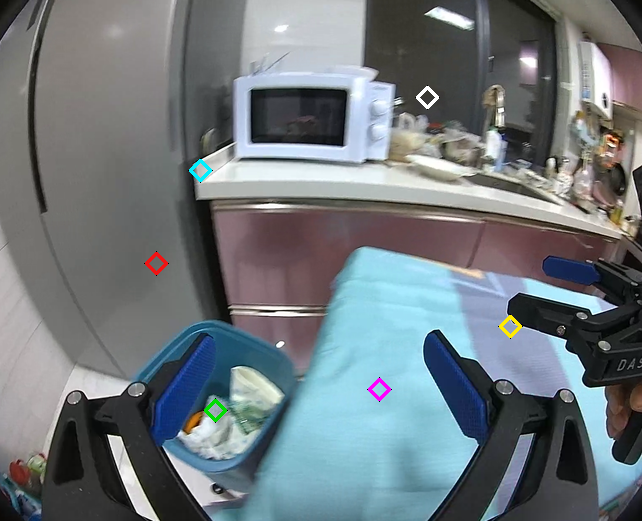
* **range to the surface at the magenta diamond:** 23.8 centimetres
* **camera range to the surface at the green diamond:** 34.6 centimetres
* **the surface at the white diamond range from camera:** 102.6 centimetres
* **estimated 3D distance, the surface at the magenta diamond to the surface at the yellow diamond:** 24.0 centimetres
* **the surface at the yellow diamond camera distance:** 30.6 centimetres
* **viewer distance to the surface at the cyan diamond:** 54.6 centimetres
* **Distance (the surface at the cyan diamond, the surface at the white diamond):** 112.8 centimetres
